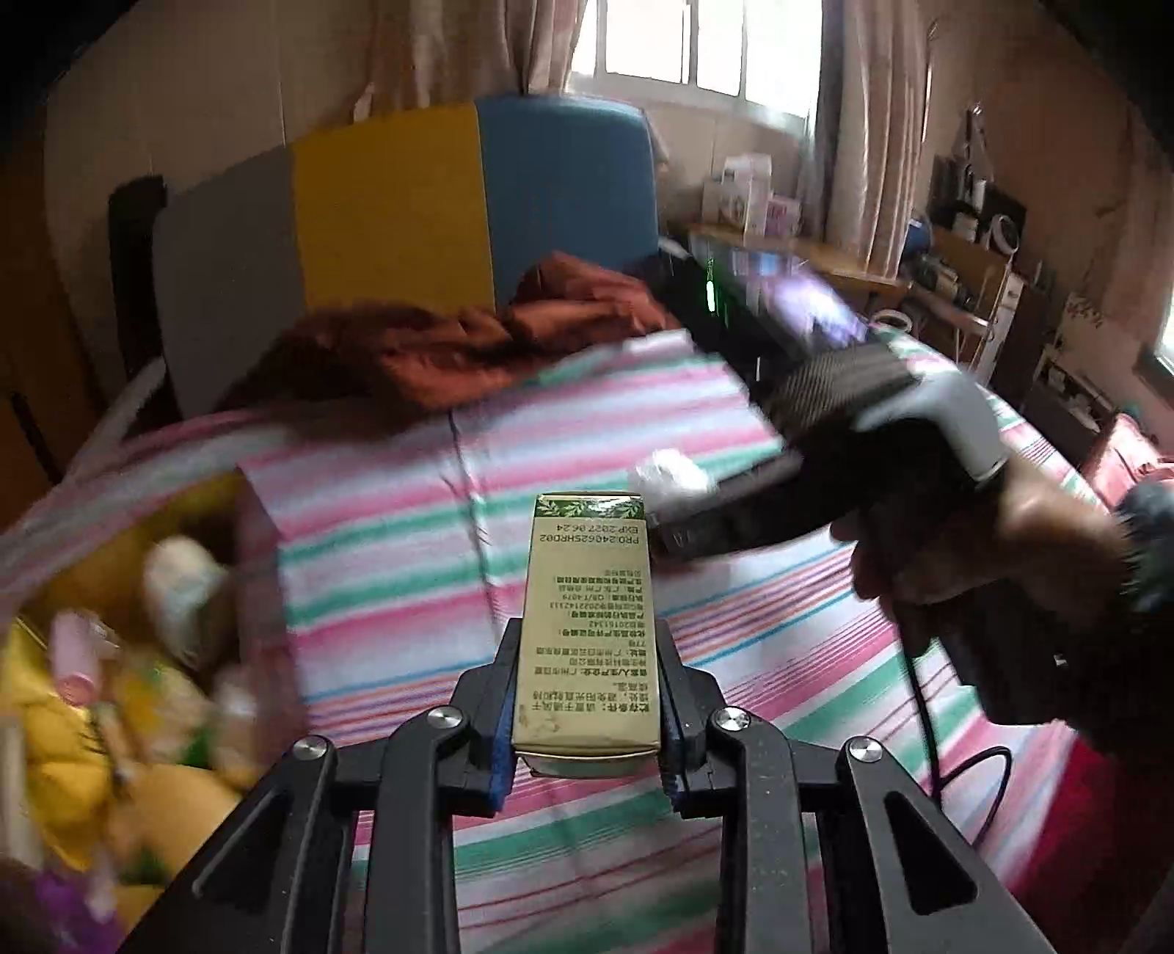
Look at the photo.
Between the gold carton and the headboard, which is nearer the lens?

the gold carton

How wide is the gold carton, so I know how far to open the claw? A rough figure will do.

roughly 30 mm

